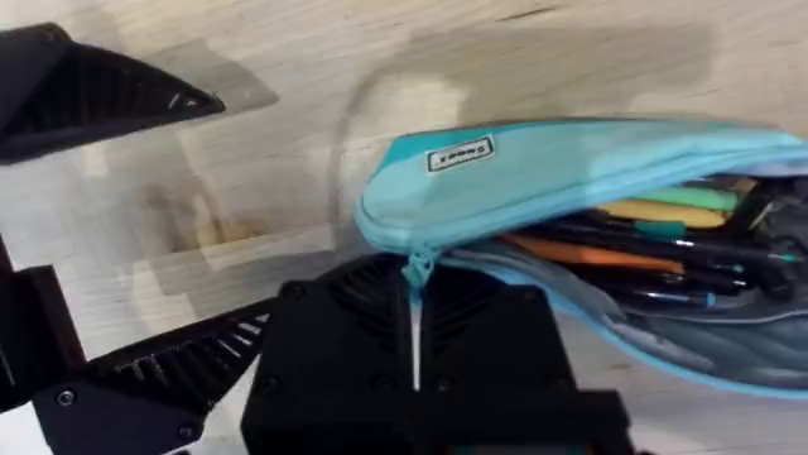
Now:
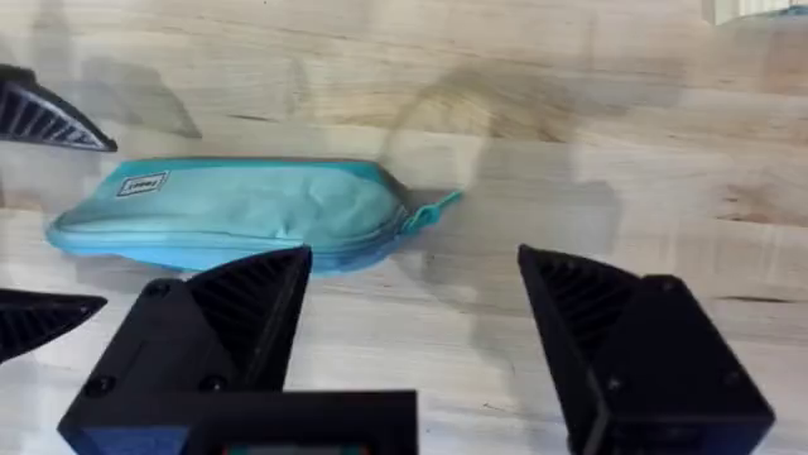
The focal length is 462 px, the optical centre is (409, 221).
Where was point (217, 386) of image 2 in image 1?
on the gripper
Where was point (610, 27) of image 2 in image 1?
out of view
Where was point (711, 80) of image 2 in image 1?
out of view
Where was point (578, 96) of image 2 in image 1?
out of view
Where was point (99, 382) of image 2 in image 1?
on the gripper
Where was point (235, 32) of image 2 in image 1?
out of view
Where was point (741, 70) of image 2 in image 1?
out of view
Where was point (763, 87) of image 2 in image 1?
out of view
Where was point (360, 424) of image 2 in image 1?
on the gripper
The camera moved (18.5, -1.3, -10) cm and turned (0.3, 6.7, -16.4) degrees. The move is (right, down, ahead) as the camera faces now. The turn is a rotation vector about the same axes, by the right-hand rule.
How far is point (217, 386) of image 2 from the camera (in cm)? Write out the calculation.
Match in image 1: it moves with the camera, so can't triangulate
Depth ≈ 10.9 cm
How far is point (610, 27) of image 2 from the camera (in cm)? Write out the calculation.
Match in image 1: out of view, so can't triangulate
Depth ≈ 32.3 cm
